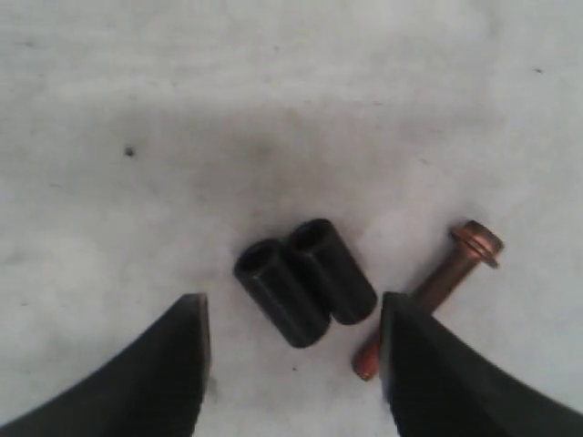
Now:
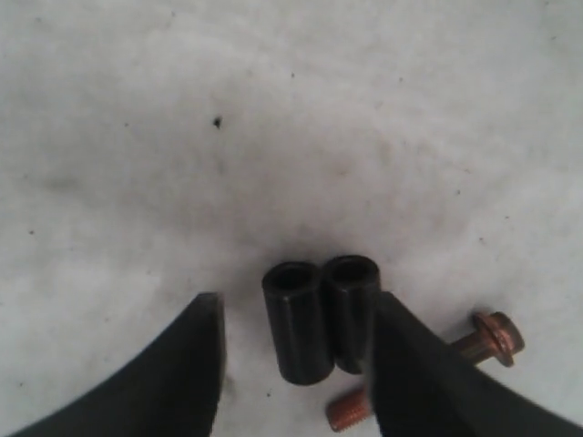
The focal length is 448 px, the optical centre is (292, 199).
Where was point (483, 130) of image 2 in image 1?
[376, 63]
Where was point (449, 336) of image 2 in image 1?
[435, 257]
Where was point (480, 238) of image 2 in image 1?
[422, 160]
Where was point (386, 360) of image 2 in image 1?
on the gripper
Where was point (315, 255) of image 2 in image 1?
[274, 233]
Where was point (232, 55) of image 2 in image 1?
[115, 88]
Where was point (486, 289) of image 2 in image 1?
[451, 203]
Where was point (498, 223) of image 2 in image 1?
[432, 139]
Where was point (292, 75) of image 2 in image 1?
[177, 84]
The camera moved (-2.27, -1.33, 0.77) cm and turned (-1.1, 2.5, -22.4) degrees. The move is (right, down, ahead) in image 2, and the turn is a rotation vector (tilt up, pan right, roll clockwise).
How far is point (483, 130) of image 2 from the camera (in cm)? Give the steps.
In image 1: (376, 63)
Lens distortion: small
With the camera's turn undone = (376, 63) rotated by (1.1, -2.5, 22.4) degrees = (404, 94)
Shift in x = 404 - 483 = -79 px
Pixels from centre = 404 - 292 = 112 px
Depth = (focal length * move right - pixels from centre * move ahead) / shift = (448 * (-2.27) - 112 * 0.77) / (-79) = (-1016.96 - 86.24) / (-79) = -1103.2 / (-79) = 14.0 cm
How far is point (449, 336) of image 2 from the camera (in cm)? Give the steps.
In image 1: (435, 257)
Lens distortion: small
With the camera's turn undone = (435, 257) rotated by (1.1, -2.5, 22.4) degrees = (383, 293)
Shift in x = 383 - 449 = -66 px
Pixels from centre = 383 - 292 = 91 px
Depth = (focal length * move right - pixels from centre * move ahead) / shift = (448 * (-2.27) - 91 * 0.77) / (-66) = (-1016.96 - 70.07) / (-66) = -1087.03 / (-66) = 16.5 cm
